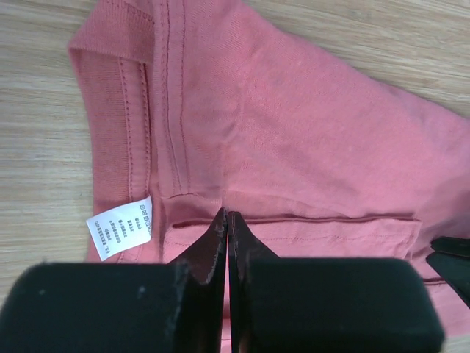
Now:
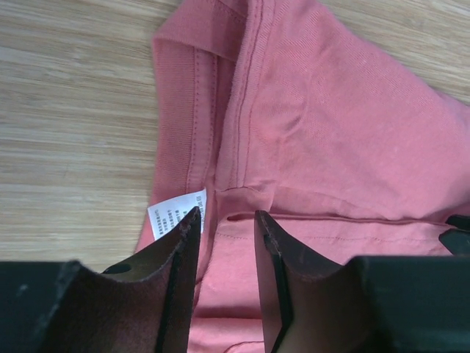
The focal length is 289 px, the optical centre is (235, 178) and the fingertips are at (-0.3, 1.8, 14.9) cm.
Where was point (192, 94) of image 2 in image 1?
[121, 103]
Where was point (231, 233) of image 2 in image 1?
[179, 240]
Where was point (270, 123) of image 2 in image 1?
[205, 130]
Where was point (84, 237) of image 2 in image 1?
[28, 248]
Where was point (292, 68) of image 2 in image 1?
[220, 73]
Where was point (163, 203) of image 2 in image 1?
[103, 214]
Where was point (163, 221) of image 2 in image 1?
[105, 232]
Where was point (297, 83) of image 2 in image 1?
[228, 88]
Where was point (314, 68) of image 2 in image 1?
[248, 71]
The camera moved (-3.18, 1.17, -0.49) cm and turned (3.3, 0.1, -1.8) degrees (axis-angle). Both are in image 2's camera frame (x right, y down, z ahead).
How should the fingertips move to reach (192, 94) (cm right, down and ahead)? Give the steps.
Same point in image 1: (121, 103)
Lens distortion: small
Without the rotation = (121, 103) rotated by (-3.3, -0.1, 1.8) degrees = (124, 117)
Disparity in x = 124 − 192 = -68 px
Pixels from centre = 124 − 235 = -111 px
Depth = (focal length × move right − pixels from centre × move ahead) / disparity = (289 × (-3.18) − (-111) × (-0.49)) / (-68) = (-919.02 − 54.39) / (-68) = -973.41 / (-68) = 14.3 cm
Right of the camera = (x − centre x) × depth / focal length = (192 − 235) × 14.3 / 289 = -2.1 cm
Down from the camera = (y − centre y) × depth / focal length = (94 − 178) × 14.3 / 289 = -4.2 cm
Offset = (right, down, depth) − fingertips = (-2.1, -4.2, 14.3) − (-0.3, 1.8, 14.9) = (-1.8, -6.0, -0.6) cm
Between the fingers? no
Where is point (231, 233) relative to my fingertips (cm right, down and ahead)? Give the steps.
Same point in image 1: (179, 240)
Lens distortion: small
Without the rotation = (179, 240) rotated by (-3.3, -0.1, 1.8) degrees = (175, 256)
Disparity in x = 175 − 231 = -56 px
Pixels from centre = 175 − 235 = -60 px
Depth = (focal length × move right − pixels from centre × move ahead) / disparity = (289 × (-3.18) − (-60) × (-0.49)) / (-56) = (-919.02 − 29.4) / (-56) = -948.42 / (-56) = 16.9 cm
Right of the camera = (x − centre x) × depth / focal length = (231 − 235) × 16.9 / 289 = -0.2 cm
Down from the camera = (y − centre y) × depth / focal length = (233 − 178) × 16.9 / 289 = 3.2 cm
Offset = (right, down, depth) − fingertips = (-0.2, 3.2, 16.9) − (-0.3, 1.8, 14.9) = (0.1, 1.4, 2.0) cm
Between the fingers? no
